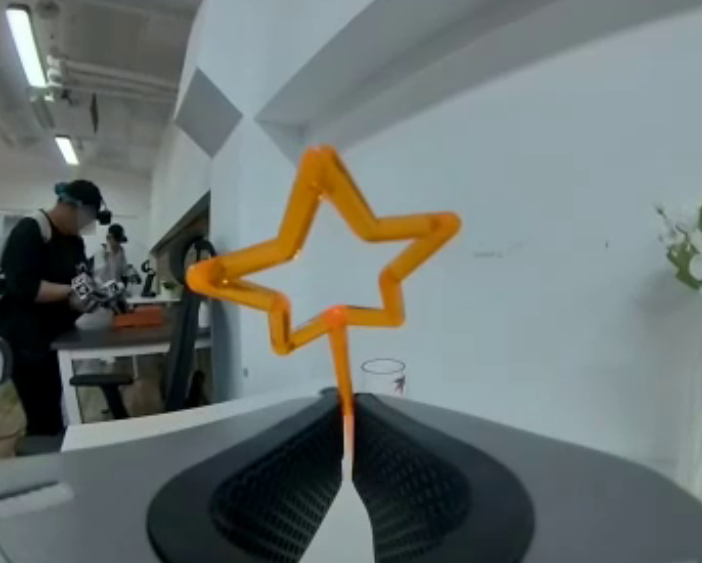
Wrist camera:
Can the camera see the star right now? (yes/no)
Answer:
Yes.
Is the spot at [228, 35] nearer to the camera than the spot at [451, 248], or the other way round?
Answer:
spot at [451, 248]
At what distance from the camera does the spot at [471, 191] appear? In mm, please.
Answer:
478
